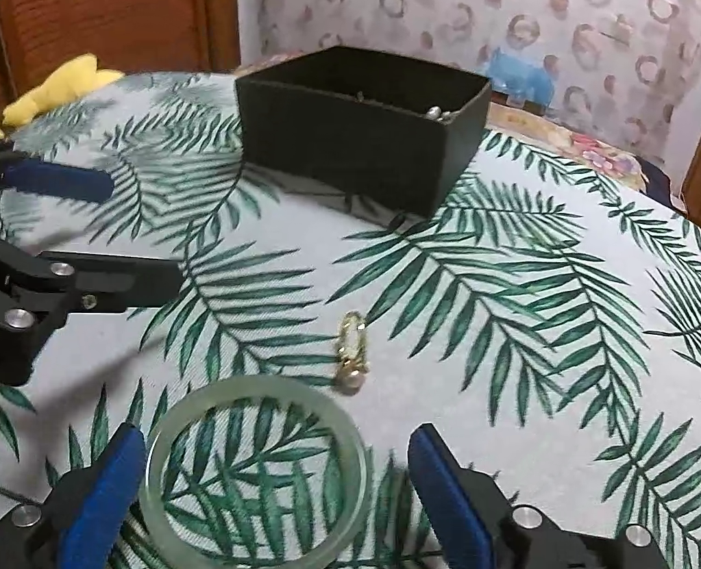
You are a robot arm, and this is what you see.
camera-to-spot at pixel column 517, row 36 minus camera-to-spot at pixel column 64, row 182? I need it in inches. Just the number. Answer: 57.2
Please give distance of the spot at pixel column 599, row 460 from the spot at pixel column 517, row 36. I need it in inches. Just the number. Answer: 81.1
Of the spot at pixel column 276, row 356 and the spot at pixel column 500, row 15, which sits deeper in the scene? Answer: spot at pixel column 500, row 15
